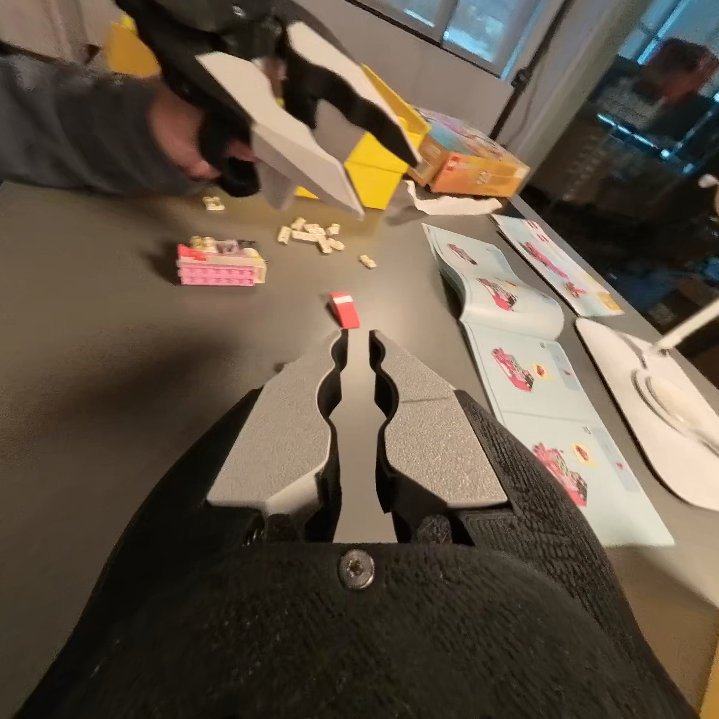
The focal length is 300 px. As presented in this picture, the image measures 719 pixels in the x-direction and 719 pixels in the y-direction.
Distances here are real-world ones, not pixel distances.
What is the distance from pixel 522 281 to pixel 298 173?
0.363 m

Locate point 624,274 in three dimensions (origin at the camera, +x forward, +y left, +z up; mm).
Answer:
(2903, -2553, 816)

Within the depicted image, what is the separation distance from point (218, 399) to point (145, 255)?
0.136 metres

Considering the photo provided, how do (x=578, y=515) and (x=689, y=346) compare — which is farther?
(x=689, y=346)

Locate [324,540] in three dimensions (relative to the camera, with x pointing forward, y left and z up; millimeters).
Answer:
(152, 18, -91)

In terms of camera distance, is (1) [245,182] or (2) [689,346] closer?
(1) [245,182]

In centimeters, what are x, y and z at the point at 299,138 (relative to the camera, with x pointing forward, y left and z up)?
(14.7, 2.9, 10.8)

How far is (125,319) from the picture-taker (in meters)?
0.189

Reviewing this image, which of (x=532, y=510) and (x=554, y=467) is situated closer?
(x=532, y=510)

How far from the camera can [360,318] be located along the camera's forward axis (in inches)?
10.24

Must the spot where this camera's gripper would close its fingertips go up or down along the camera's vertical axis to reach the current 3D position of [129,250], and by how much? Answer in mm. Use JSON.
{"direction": "up", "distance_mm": 67}

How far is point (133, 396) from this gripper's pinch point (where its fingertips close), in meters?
0.127

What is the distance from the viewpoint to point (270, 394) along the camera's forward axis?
0.094m

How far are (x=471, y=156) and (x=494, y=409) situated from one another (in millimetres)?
438

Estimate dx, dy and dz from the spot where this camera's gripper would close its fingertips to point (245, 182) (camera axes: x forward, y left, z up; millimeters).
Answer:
(45, 75, 103)

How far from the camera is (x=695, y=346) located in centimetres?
207.7

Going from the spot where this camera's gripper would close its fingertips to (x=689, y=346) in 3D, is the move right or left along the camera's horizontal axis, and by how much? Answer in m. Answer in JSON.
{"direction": "right", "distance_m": 2.312}

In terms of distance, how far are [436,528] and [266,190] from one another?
0.204 m

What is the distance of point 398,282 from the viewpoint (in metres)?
0.312

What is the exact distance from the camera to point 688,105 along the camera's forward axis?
2.754 metres

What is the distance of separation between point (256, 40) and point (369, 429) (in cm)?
23.3

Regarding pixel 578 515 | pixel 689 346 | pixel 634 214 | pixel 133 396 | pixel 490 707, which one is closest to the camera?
pixel 490 707

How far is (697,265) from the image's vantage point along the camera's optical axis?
3.050 meters

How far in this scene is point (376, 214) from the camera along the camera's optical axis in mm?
388

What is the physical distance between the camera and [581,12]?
2319 mm

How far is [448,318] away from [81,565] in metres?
0.298

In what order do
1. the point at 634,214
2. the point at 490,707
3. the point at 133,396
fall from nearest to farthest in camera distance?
the point at 490,707 → the point at 133,396 → the point at 634,214
